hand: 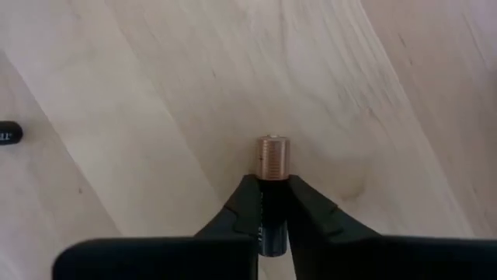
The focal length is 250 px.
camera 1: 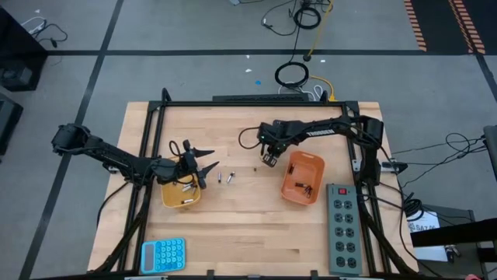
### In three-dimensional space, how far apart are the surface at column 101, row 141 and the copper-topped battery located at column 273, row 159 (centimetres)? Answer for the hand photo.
6.7

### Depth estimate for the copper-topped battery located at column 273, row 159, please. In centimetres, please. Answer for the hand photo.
9.4

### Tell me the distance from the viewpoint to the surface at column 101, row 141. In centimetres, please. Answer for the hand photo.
9.8

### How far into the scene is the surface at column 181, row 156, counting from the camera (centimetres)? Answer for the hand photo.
9.8

